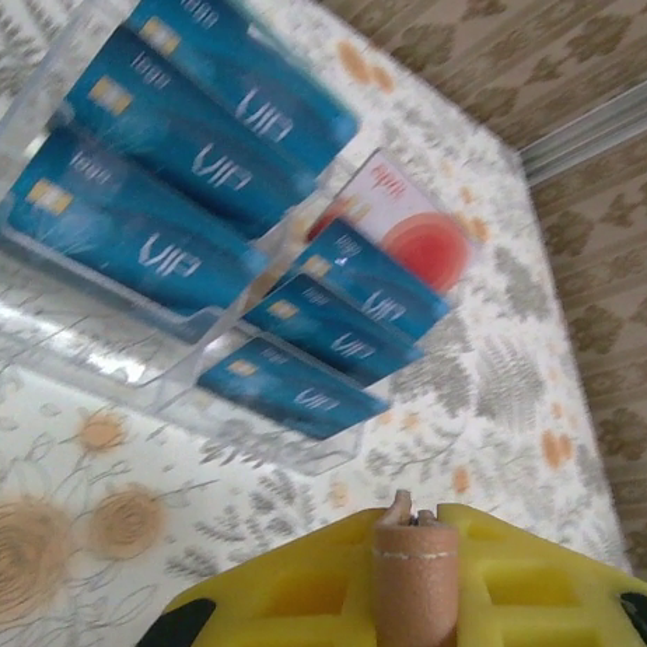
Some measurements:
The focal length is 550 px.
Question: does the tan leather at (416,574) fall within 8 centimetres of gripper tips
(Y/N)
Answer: Y

